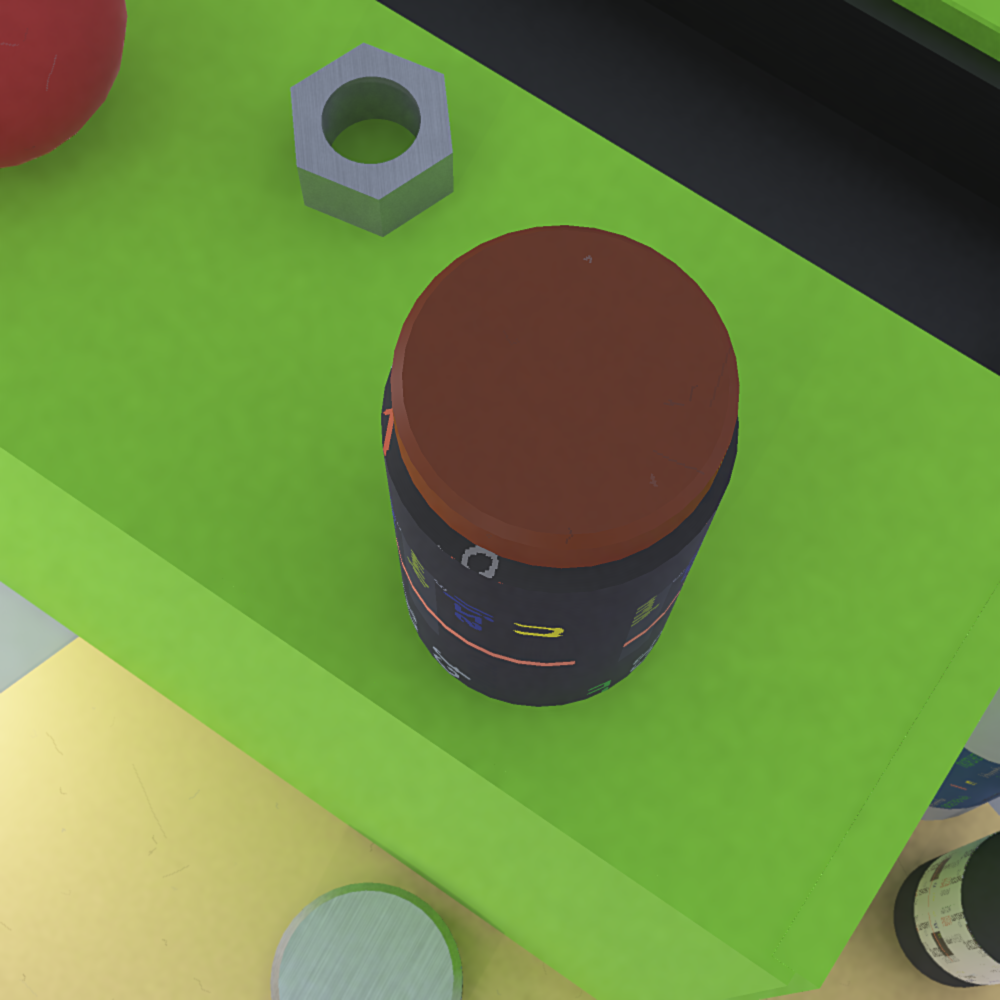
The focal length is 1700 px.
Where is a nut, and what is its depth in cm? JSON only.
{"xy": [359, 99], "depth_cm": 43.4}
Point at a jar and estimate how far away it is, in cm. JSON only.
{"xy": [555, 457], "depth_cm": 28.1}
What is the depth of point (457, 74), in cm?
44.9
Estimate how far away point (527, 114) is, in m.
0.45
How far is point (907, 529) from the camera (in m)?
0.41
